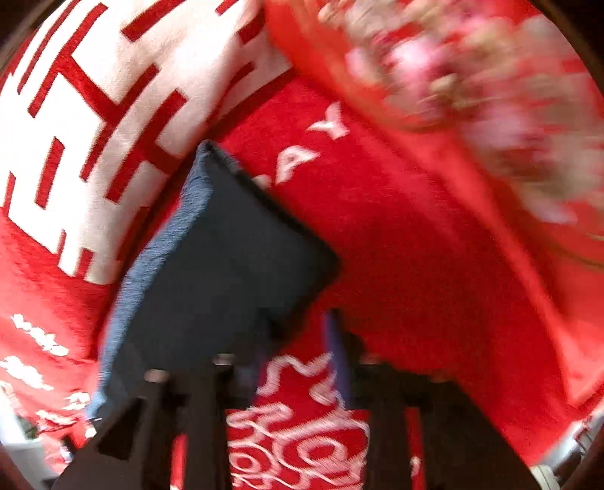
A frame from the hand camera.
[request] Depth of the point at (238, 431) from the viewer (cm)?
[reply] Around 14.0 cm.
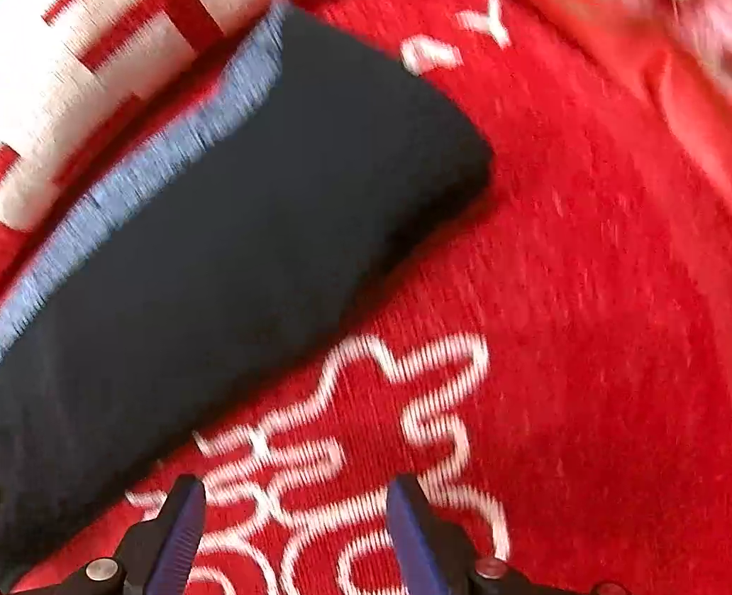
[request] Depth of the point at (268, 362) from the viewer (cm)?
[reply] Around 16.6 cm.
